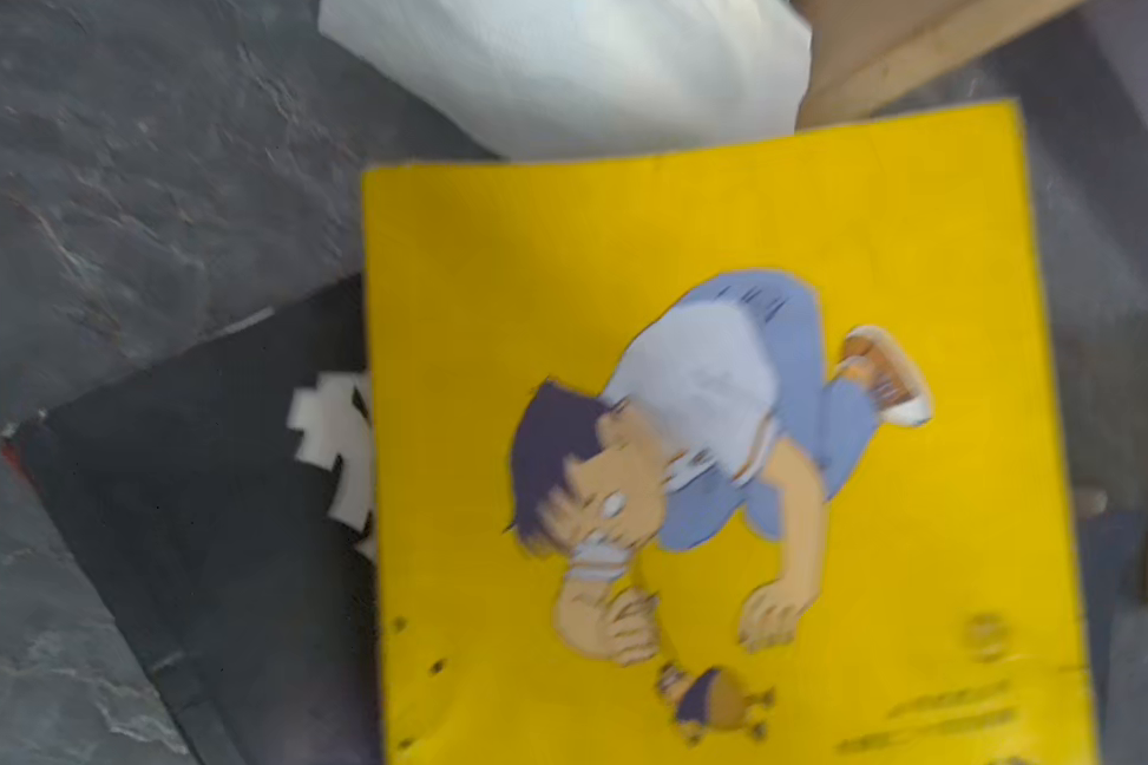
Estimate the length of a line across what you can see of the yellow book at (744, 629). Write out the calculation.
Real span ≈ 14.4 cm
Edges: (382, 645), (1080, 616)
Apparent span = √((1080 - 382)² + (645 - 616)²) = 699 px
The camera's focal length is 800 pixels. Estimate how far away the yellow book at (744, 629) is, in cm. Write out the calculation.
Depth = focal length · real span / apparent span = 800 · 14.4 / 699 = 16.5 cm
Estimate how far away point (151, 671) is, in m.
0.171
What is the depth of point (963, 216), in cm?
16.7
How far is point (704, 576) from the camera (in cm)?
16.6
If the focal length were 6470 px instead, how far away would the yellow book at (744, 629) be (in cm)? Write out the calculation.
Depth = focal length · real span / apparent span = 6470 · 14.4 / 699 = 133.3 cm
